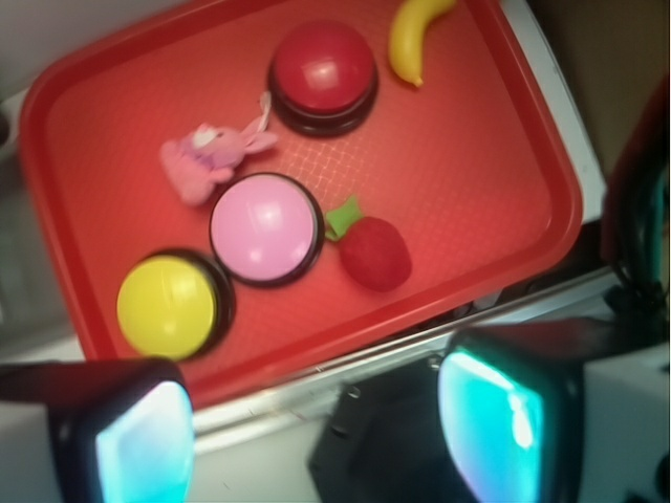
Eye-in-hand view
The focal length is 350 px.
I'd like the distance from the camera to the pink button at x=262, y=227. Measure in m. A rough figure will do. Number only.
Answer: 0.24
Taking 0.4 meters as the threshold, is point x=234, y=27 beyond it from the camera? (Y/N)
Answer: N
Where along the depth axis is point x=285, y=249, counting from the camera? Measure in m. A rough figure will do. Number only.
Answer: 0.24
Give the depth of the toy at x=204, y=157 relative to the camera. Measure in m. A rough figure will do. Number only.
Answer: 0.24
